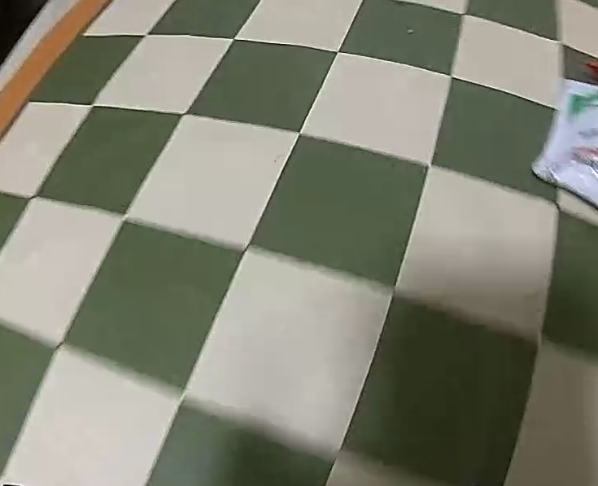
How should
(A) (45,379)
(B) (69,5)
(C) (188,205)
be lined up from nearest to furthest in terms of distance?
(A) (45,379)
(C) (188,205)
(B) (69,5)

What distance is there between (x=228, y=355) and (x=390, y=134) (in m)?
0.145

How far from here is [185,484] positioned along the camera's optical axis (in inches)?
7.04

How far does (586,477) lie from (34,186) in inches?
12.91

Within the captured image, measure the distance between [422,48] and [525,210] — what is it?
131 millimetres

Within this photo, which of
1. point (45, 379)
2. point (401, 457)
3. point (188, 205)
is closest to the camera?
point (401, 457)

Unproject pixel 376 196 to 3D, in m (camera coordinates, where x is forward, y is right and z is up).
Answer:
(0.242, 0.038, 0.023)

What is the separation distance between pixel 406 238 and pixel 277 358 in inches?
3.22

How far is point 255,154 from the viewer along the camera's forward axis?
0.262 m

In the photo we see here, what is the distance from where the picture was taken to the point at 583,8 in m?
0.330

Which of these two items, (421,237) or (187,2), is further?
(187,2)

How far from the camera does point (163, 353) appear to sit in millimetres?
209

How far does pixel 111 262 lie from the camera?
0.236 m

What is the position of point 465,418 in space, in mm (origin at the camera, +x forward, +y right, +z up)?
(185, 69, -68)

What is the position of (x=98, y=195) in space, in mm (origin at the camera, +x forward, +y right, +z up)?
(259, -109, 29)

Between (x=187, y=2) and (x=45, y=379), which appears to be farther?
(x=187, y=2)

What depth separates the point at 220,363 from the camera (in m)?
0.204

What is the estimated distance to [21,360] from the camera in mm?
213

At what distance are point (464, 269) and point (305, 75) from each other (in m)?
0.152

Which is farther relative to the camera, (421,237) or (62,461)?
(421,237)

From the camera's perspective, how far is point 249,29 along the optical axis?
324mm

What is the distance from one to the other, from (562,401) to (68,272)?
0.243 m

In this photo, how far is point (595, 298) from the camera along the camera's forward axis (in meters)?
0.207
